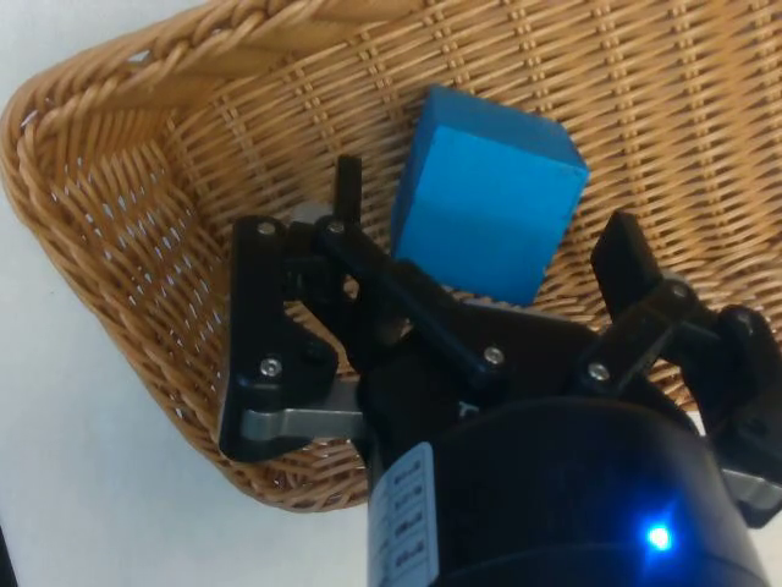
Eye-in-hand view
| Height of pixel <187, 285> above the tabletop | 3.5 cm |
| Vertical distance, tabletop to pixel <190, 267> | 2.8 cm |
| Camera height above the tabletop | 27.9 cm |
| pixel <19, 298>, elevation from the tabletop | 0.0 cm |
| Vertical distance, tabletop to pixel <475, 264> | 6.8 cm |
